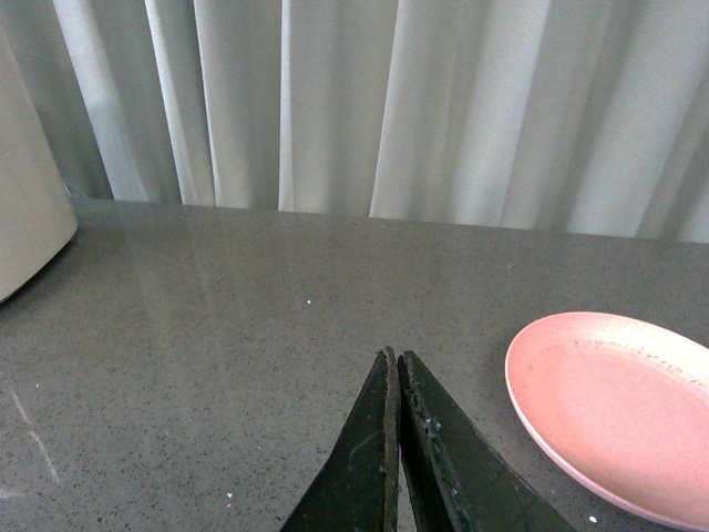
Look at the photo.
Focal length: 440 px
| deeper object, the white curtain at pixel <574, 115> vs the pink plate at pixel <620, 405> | The white curtain |
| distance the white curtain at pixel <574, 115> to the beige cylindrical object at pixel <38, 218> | 73 cm |
